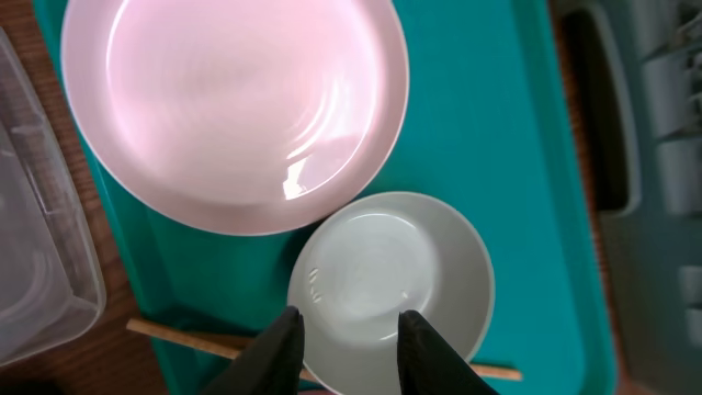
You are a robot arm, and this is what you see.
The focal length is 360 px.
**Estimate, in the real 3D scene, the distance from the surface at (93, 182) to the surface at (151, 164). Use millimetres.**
35

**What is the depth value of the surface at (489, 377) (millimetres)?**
267

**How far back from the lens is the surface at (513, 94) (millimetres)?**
260

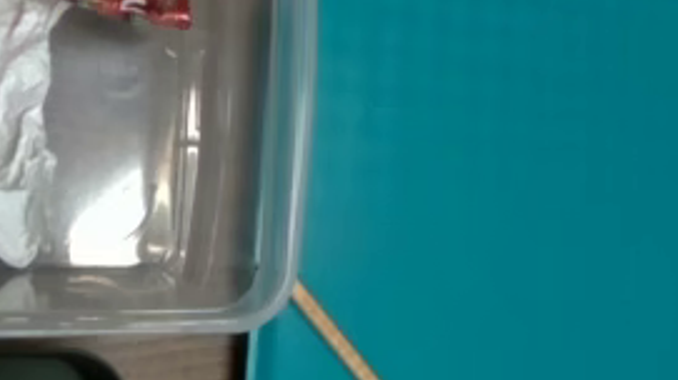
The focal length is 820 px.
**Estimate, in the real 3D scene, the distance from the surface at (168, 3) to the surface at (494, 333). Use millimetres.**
218

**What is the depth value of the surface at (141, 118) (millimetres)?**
328

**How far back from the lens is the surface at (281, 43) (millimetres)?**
250

